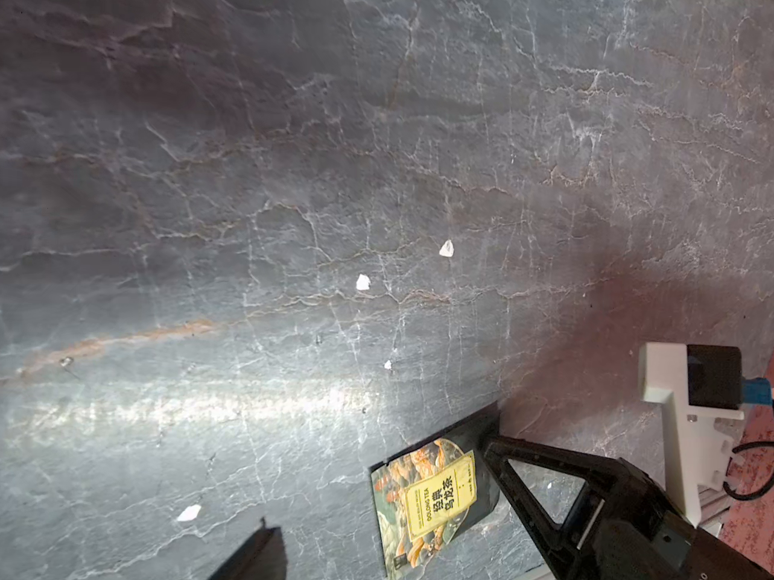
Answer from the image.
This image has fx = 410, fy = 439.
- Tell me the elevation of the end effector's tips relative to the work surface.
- Approximately 0.11 m
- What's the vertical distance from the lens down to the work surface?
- Approximately 0.17 m
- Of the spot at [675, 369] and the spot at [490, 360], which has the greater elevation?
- The spot at [675, 369]
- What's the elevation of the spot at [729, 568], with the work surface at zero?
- Approximately 0.13 m
